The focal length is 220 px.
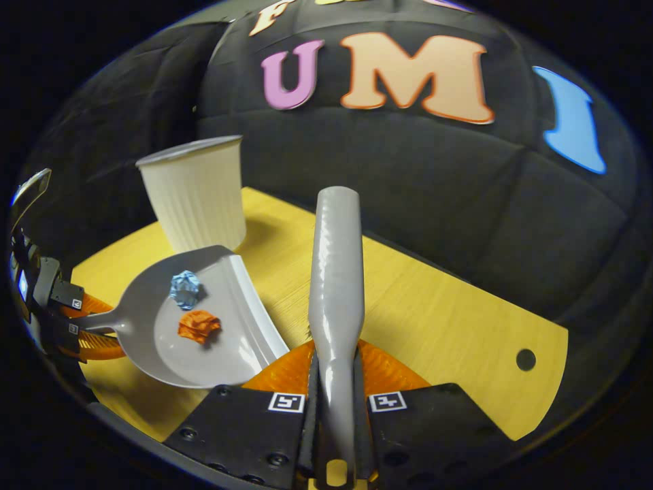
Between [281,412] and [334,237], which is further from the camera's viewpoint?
[334,237]

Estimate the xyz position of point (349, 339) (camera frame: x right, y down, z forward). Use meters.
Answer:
(0.012, 0.057, 0.105)

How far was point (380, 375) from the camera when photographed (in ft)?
0.286

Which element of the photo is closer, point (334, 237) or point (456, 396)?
point (456, 396)

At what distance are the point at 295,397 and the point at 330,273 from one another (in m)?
0.078

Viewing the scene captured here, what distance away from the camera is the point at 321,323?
0.110 meters

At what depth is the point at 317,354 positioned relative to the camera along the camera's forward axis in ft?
0.349

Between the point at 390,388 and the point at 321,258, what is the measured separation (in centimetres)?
9.0

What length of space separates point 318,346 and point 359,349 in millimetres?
29

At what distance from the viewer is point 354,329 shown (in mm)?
109

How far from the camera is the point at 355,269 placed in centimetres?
12.7

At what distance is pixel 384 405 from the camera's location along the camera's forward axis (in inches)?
2.30

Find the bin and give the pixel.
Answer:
(196, 194)

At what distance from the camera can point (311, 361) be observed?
0.342ft

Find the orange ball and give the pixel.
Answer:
(198, 325)

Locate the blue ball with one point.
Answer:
(185, 289)

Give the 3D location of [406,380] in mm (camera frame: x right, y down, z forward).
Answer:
(37, 72, 79)

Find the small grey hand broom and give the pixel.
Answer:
(336, 273)

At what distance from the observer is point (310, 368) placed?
0.097m

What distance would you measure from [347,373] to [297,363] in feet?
0.092
